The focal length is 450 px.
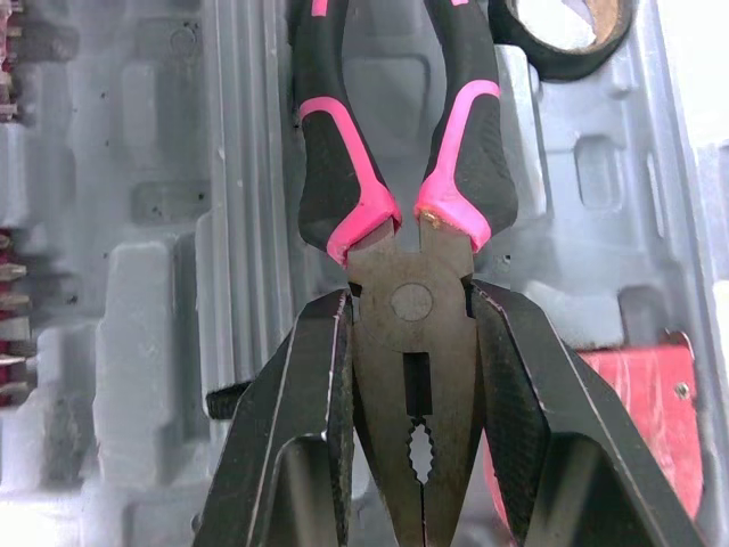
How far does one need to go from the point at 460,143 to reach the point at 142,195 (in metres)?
0.09

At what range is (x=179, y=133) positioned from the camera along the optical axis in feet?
0.43

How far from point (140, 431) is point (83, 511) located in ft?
0.09

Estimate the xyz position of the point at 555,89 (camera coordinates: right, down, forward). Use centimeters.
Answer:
(5.9, -5.7, 13.7)

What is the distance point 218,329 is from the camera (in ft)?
0.39

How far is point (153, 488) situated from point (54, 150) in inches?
3.87

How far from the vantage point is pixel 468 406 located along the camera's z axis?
0.08m

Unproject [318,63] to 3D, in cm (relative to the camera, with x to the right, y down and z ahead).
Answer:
(-1.2, -5.4, 11.3)

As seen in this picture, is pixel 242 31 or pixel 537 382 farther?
pixel 242 31

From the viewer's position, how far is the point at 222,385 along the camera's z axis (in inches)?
4.52

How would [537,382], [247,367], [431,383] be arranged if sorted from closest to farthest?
1. [537,382]
2. [431,383]
3. [247,367]

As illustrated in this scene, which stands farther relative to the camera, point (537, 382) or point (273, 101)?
point (273, 101)

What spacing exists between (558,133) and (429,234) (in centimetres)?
7.4

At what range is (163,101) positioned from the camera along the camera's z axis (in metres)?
0.13

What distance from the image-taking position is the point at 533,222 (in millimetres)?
133

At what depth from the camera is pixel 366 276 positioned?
89mm

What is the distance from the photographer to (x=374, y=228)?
0.09m

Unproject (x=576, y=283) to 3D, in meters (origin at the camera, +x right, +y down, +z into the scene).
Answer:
(0.064, 0.003, 0.133)

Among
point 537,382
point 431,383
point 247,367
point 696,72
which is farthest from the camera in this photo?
point 696,72

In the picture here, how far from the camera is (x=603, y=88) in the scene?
13.8 centimetres

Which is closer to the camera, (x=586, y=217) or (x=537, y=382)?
(x=537, y=382)

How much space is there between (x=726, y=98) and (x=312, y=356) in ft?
0.52

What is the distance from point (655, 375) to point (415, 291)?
80mm
